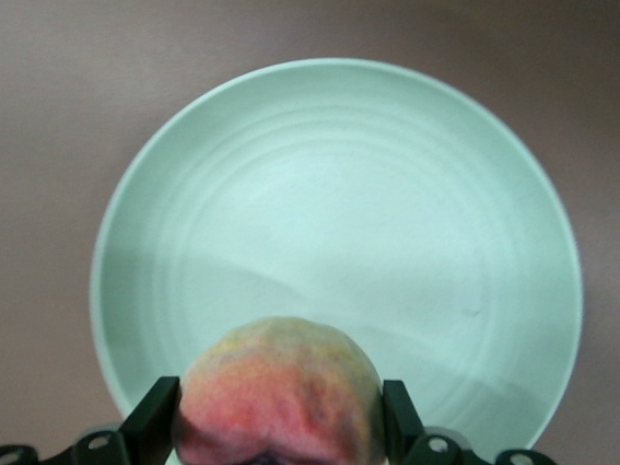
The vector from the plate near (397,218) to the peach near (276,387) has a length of 0.110 meters.
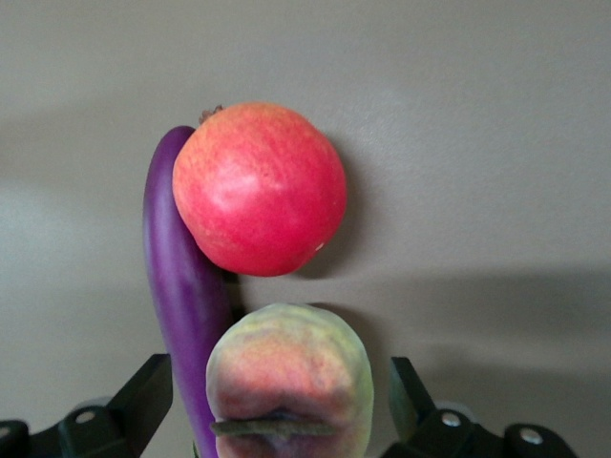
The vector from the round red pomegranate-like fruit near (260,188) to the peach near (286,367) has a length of 0.073 meters.
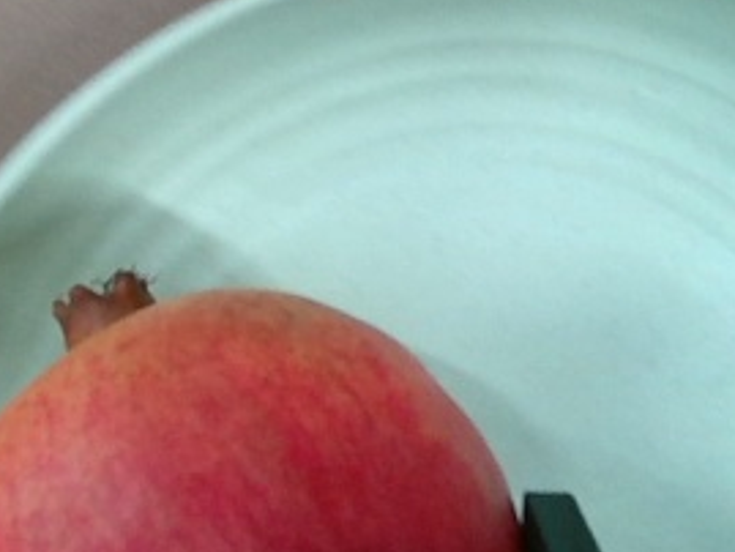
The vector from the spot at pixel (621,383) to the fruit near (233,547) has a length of 0.108 meters.
